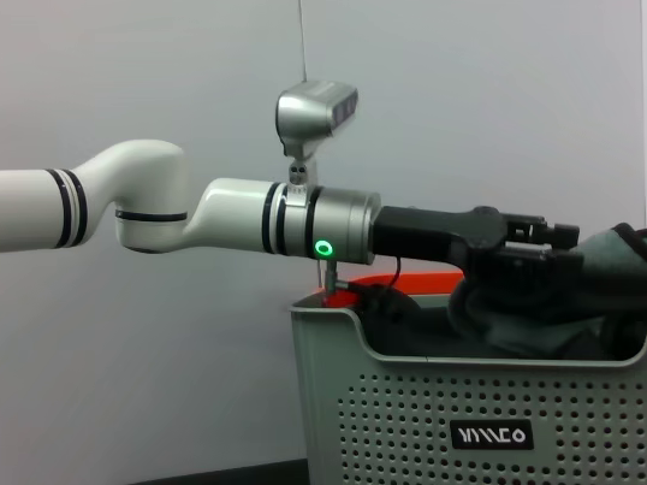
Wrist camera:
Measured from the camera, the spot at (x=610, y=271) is 51 cm away.
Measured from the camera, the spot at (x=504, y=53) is 82 cm away.
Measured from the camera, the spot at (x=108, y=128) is 75 cm away.
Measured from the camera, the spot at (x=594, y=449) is 50 cm away.
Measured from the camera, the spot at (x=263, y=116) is 78 cm away.
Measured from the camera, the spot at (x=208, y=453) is 78 cm away.
